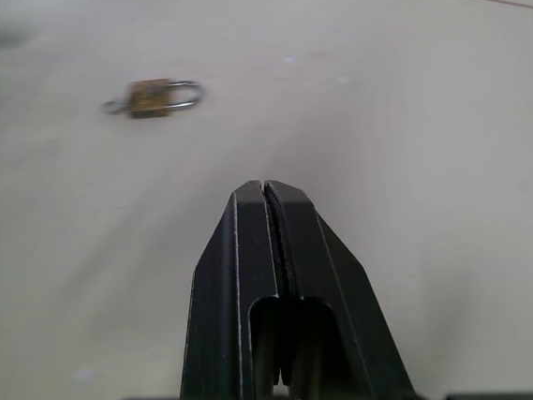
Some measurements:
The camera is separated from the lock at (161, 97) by 20.5cm.
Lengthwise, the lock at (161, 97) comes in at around 5.6cm.
